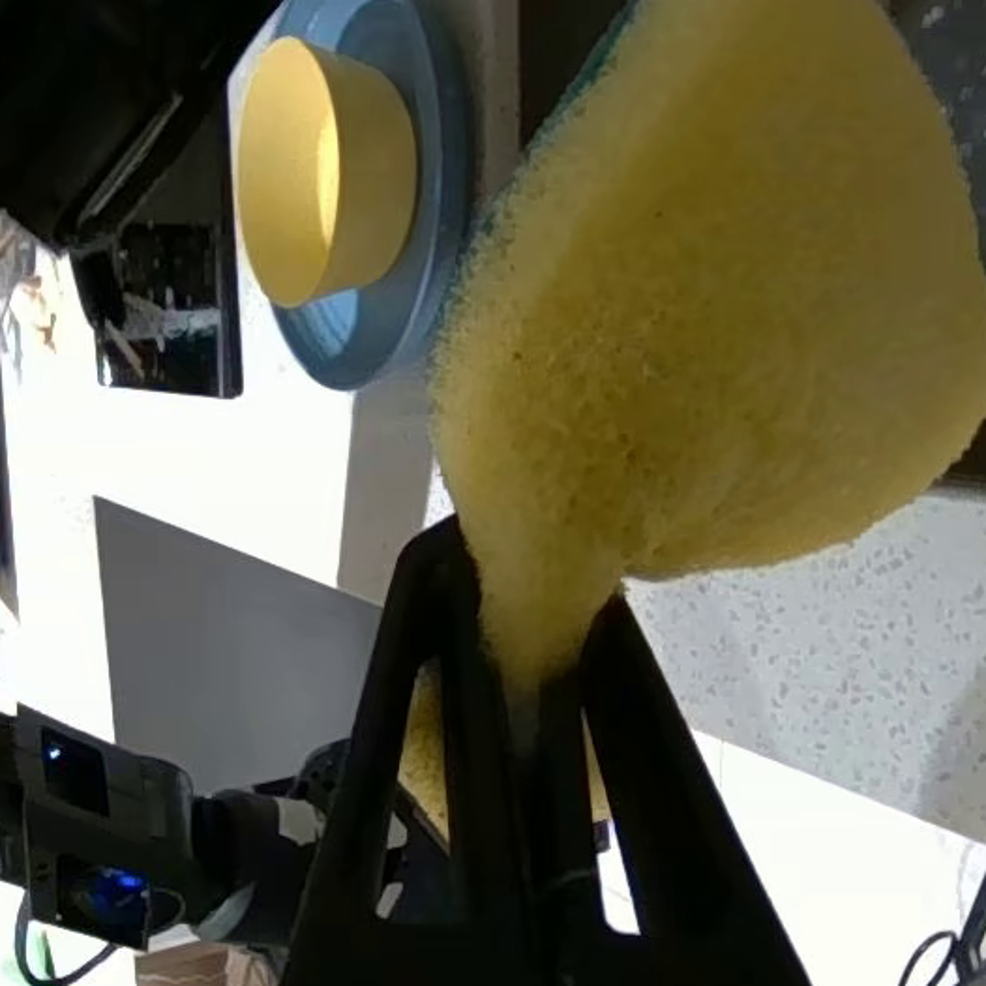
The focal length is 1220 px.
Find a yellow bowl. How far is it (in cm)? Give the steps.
Pixel: (327, 128)
Edges: (326, 51), (326, 295)
Apparent span = 295 - 51 = 244 px
Real span ~ 10.5 cm
Distance from the camera = focal length * real span / apparent span = 1220 * 10.5 / 244 = 52.5 cm
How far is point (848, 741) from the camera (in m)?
0.382
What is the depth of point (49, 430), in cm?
123.1
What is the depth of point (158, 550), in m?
1.309
